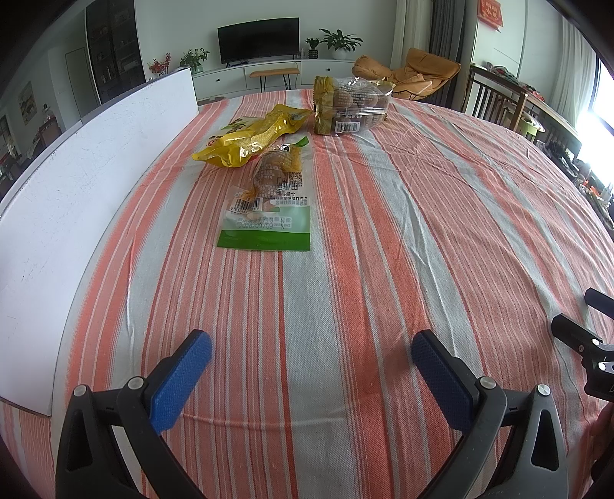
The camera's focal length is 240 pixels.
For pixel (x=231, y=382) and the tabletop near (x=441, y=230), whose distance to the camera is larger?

It's the tabletop near (x=441, y=230).

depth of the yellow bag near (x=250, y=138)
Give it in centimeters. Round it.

It's 20 centimeters away.

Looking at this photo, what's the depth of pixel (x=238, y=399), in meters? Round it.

About 0.10 meters from the camera.

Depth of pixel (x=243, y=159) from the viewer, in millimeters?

Somewhere near 194 millimeters.

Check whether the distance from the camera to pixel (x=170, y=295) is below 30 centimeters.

yep

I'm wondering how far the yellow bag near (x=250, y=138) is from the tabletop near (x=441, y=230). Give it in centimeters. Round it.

Just about 19 centimeters.

